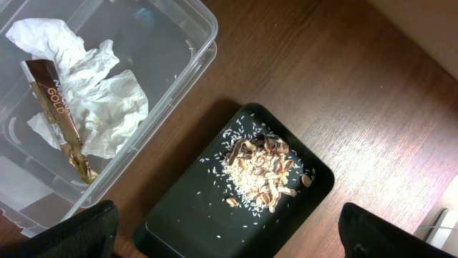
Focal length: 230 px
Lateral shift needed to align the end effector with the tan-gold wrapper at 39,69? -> 22.7 centimeters left.
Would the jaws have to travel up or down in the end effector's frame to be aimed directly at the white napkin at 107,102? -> Down.
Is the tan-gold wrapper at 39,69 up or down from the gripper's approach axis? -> Up.
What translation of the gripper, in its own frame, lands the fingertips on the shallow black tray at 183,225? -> 7.0 centimeters left, then 22.2 centimeters down, then 19.9 centimeters forward.
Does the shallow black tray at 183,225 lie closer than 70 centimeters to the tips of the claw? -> Yes.
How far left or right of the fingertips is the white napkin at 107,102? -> 16.9 centimeters left.
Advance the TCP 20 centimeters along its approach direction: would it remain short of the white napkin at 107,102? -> Yes.
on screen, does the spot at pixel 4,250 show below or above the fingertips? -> Below.
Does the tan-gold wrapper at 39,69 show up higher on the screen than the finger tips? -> Yes.
